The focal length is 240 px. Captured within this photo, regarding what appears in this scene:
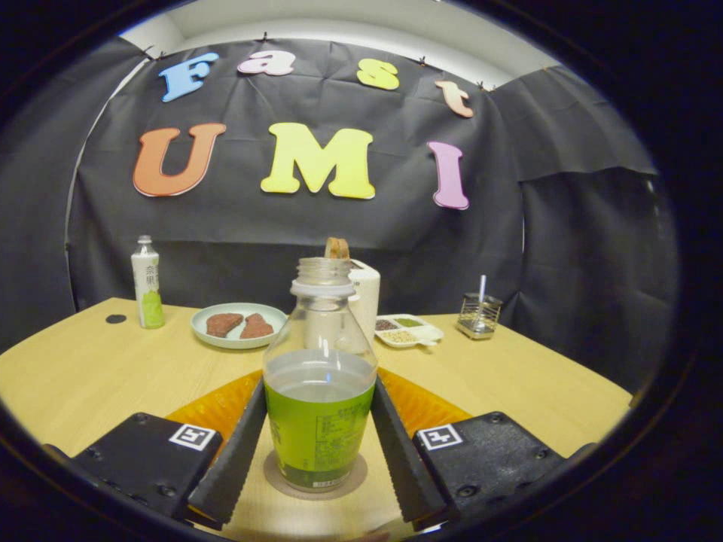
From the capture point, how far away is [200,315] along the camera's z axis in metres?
0.42

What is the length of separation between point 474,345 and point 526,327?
61.2 centimetres

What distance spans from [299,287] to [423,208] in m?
0.73

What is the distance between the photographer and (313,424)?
0.09m

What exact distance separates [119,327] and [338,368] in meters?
0.53

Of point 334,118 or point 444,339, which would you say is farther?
point 334,118

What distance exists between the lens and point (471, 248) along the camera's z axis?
831 millimetres

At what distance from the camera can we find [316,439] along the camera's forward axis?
0.09 meters

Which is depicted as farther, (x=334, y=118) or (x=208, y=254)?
(x=334, y=118)

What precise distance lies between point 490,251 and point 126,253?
1.27 metres

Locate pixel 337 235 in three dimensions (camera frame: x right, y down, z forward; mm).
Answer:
(-66, -116, 681)

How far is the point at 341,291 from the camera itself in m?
0.12

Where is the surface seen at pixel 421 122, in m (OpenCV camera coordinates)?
(0.263, -0.657, 0.749)

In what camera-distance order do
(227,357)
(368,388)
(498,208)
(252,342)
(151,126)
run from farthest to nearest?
(498,208) → (151,126) → (252,342) → (227,357) → (368,388)

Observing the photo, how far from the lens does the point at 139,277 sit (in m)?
0.31

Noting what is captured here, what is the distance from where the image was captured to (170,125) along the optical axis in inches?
18.25

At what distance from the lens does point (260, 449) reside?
0.15 meters
